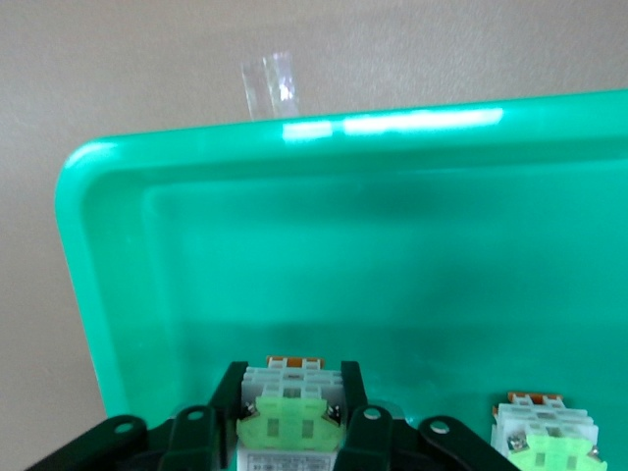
- Let me know the depth of the green button seen at (x=291, y=417). (Unit: centimetres)
- About 12.9 cm from the camera.
- How much distance separates the camera from the surface at (x=162, y=264), in centimetres?
- It's roughly 19.8 cm from the lens.
- Is distance camera to the surface at (x=32, y=310) smaller than 11 cm?
- No
- I want to know how far the surface at (x=400, y=100) is from the camera. (Unit: centimetres)
- That's 15.8 cm.
- Depth reading at the surface at (x=72, y=58), in centimetres?
- Approximately 17.7 cm.
- Could you check if the surface at (x=130, y=423) is closer to the camera than 5 cm?
- No
- Order the surface at (x=158, y=455) and the surface at (x=115, y=115) by distance to the camera: which is closest?
- The surface at (x=158, y=455) is closer to the camera.
